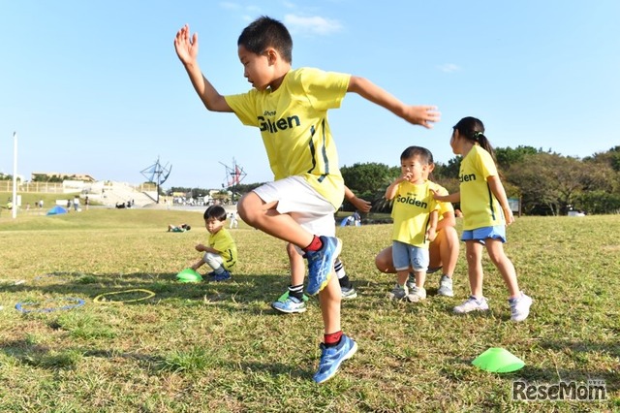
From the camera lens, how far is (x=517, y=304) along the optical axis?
11.7 feet

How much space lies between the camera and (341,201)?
2.79 meters

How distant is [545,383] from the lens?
235 centimetres

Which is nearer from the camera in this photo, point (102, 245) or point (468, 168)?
point (468, 168)

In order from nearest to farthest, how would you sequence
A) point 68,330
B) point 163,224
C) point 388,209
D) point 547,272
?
point 68,330 < point 547,272 < point 163,224 < point 388,209

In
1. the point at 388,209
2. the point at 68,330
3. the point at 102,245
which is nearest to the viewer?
the point at 68,330

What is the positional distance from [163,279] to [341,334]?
12.5ft

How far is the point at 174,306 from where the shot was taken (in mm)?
4098

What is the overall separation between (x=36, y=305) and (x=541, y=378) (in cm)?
422

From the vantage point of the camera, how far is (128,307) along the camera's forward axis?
4047mm

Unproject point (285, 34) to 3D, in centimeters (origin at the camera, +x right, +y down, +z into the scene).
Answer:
(-16, -112, 291)

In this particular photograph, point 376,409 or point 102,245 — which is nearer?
point 376,409

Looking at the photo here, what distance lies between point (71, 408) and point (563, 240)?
8.99 m

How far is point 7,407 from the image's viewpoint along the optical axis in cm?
210

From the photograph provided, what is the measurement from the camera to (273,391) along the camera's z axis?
89.3 inches

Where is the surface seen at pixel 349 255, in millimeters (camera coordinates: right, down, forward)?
(703, 876, 8000)

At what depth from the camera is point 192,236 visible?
1523cm

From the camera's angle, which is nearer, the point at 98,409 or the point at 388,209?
the point at 98,409

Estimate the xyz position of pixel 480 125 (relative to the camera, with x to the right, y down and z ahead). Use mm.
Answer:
(1595, -759, 4191)

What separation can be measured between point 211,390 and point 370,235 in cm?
1100

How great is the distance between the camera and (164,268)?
6.92 m

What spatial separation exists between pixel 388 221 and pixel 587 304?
4327 centimetres

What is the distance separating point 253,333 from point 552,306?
2.55m
